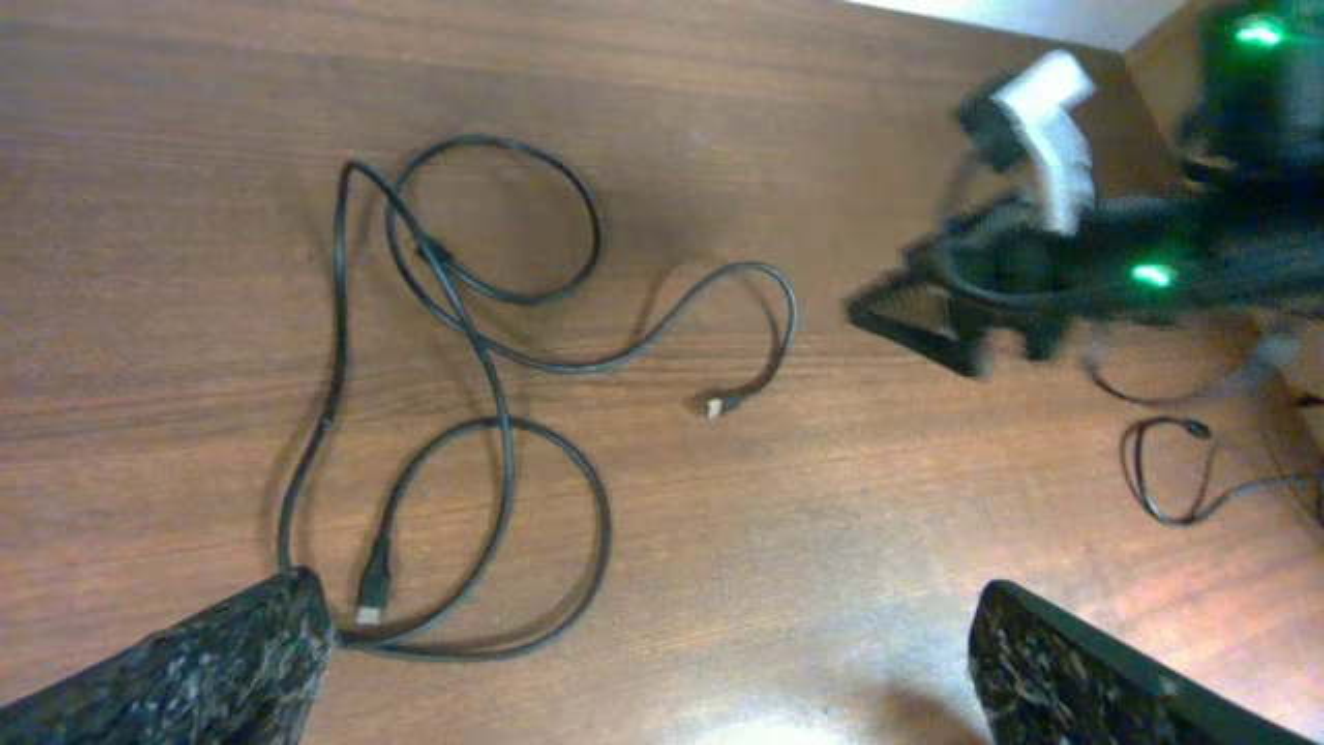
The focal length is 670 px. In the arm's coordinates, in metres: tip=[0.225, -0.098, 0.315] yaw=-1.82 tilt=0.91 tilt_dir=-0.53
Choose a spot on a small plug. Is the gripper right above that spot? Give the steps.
Small plug: pixel (375, 582)
Where the gripper would land: (457, 647)
Gap right in the picture ≈ -0.049 m
Gap up in the picture ≈ 0.032 m
Picture right, in the arm's axes = (cos(yaw), sin(yaw)) = (cos(-1.82), sin(-1.82)) = (-0.247, -0.969)
Picture up, in the arm's axes = (-sin(yaw), cos(yaw)) = (0.969, -0.247)
Move = gap right × picture right + gap up × picture up = -0.049 × (-0.247, -0.969) + 0.032 × (0.969, -0.247) = (0.043, 0.040) m
Target = tip + move = (0.225, -0.098) + (0.043, 0.040) = (0.268, -0.058) m
Length of the move = √(0.043² + 0.040²) = 0.059 m
Lined up (within 0.02 m)? 0.059 ≥ 0.02, so no
